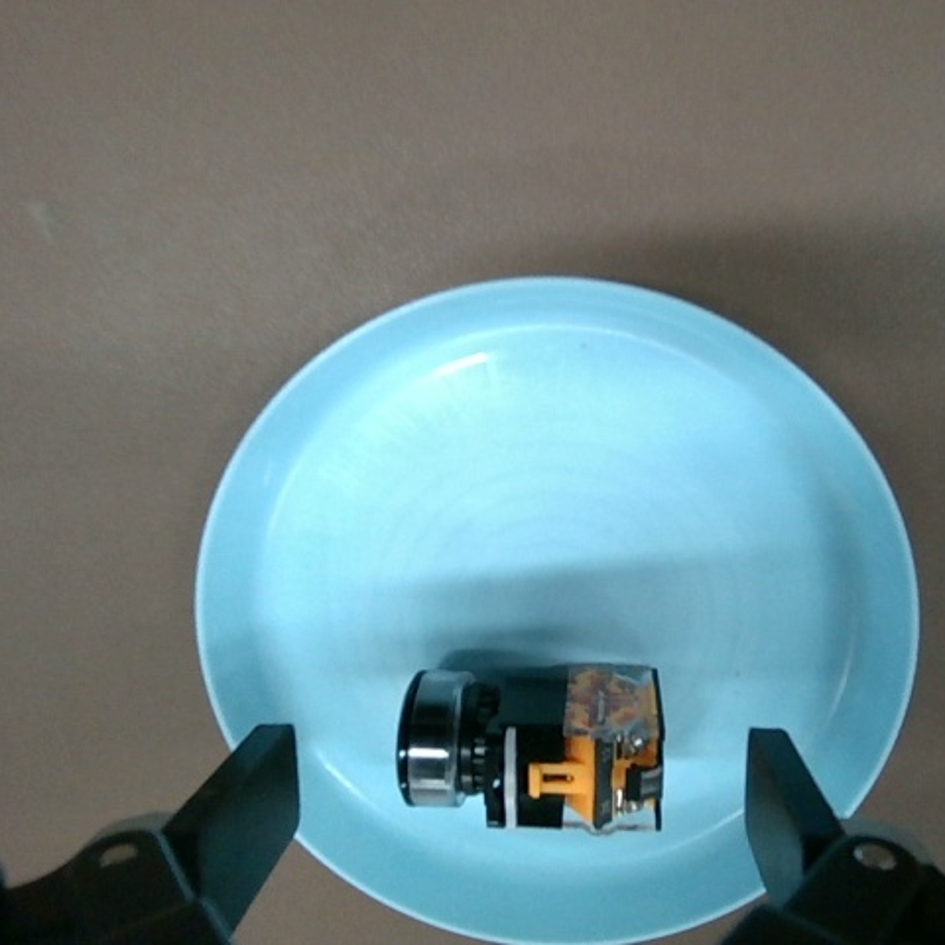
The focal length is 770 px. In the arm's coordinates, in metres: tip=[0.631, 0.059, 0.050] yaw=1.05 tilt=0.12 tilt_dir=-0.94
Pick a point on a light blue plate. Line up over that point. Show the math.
Light blue plate: at (546, 453)
Where the gripper would land: (532, 712)
Offset right in the image ≈ 0.004 m
Offset up in the image ≈ 0.062 m
Image right, in the arm's axes = (cos(yaw), sin(yaw)) = (cos(1.05), sin(1.05)) = (0.498, 0.867)
Image up, in the arm's axes = (-sin(yaw), cos(yaw)) = (-0.867, 0.498)
Move = offset right * image right + offset up * image up = 0.004 * (0.498, 0.867) + 0.062 * (-0.867, 0.498) = (-0.052, 0.034) m
Target = tip + move = (0.631, 0.059) + (-0.052, 0.034) = (0.579, 0.093) m
Length of the move = sqrt((-0.052)^2 + 0.034^2) = 0.062 m
Already lined up (within 0.02 m)? 0.062 >= 0.02, so no
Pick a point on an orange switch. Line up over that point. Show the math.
Orange switch: at (534, 753)
Where the gripper would land: (532, 712)
Offset right in the image ≈ 0.001 m
Offset up in the image ≈ -0.008 m
Image right, in the arm's axes = (cos(yaw), sin(yaw)) = (cos(1.05), sin(1.05)) = (0.498, 0.867)
Image up, in the arm's axes = (-sin(yaw), cos(yaw)) = (-0.867, 0.498)
Move = offset right * image right + offset up * image up = 0.001 * (0.498, 0.867) + (-0.008) * (-0.867, 0.498) = (0.007, -0.003) m
Target = tip + move = (0.631, 0.059) + (0.007, -0.003) = (0.638, 0.056) m
Length of the move = sqrt(0.007^2 + (-0.003)^2) = 0.008 m
Already lined up (within 0.02 m)? 0.008 < 0.02, so yes
